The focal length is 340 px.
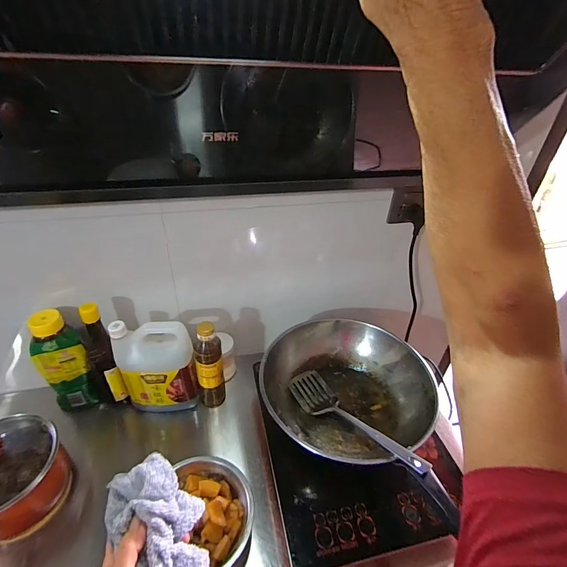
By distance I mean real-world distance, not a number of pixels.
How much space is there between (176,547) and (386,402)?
1.545ft

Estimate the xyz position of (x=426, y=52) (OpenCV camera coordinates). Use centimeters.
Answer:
(7.2, -11.7, 17.2)

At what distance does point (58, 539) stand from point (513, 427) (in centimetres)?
84.1

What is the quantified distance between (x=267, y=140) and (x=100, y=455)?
89.4cm

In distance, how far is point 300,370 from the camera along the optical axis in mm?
735

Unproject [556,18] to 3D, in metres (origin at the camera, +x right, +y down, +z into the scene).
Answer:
(0.298, -0.289, 0.371)

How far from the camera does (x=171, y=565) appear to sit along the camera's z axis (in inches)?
12.58

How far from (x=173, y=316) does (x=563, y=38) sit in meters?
0.746

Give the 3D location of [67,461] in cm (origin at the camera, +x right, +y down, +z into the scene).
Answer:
(-39.6, 32.5, 62.0)

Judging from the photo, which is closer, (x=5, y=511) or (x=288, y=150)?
(x=5, y=511)

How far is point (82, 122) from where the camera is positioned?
841 mm

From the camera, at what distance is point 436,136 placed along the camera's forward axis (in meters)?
0.191

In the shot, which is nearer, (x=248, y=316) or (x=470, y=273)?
(x=470, y=273)

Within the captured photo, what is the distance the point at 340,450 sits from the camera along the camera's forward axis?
0.615 meters

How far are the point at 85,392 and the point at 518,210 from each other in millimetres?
824

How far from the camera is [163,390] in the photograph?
689 mm

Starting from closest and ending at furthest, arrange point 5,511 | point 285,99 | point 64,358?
point 5,511
point 64,358
point 285,99

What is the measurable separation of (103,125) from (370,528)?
1059 mm

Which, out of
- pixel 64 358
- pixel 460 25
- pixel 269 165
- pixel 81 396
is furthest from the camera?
pixel 269 165

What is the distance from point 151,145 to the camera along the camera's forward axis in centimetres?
100.8

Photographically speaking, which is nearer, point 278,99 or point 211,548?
point 211,548

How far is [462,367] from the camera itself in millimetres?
243

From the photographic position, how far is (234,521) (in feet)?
1.796
